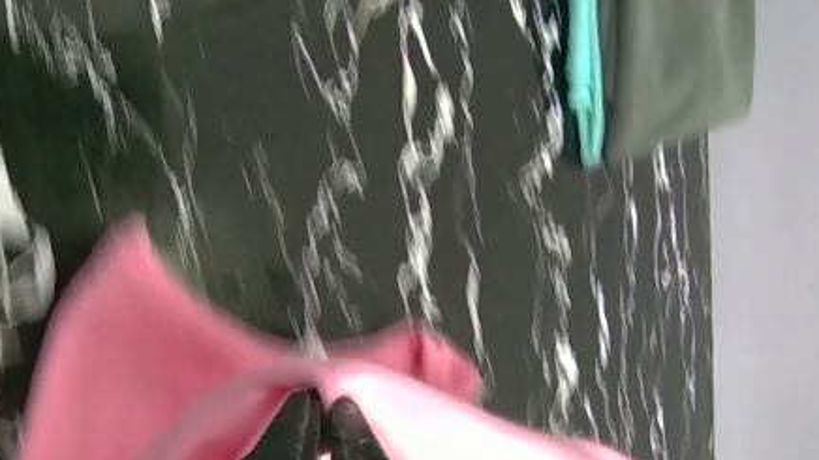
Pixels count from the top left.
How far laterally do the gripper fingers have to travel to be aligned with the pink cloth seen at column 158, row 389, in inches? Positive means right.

-2.3

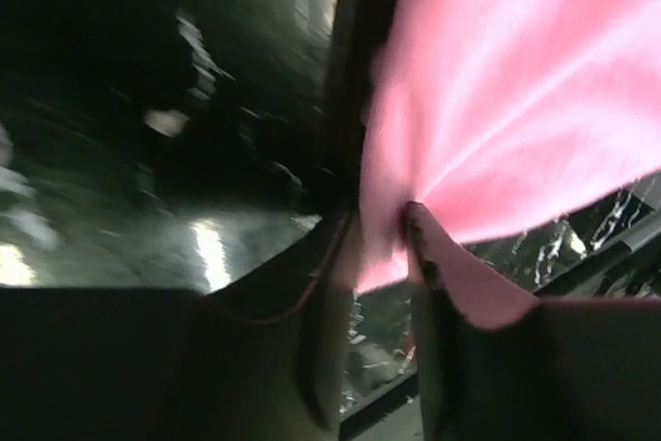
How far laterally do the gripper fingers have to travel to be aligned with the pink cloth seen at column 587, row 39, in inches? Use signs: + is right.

2.7

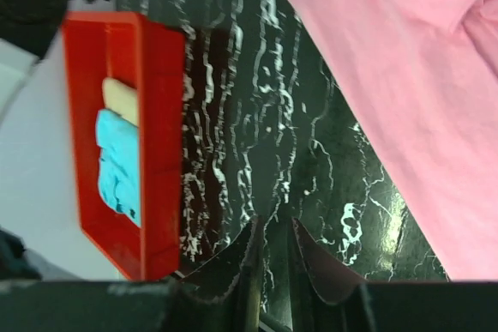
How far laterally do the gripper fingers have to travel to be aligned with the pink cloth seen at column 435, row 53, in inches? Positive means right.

5.0

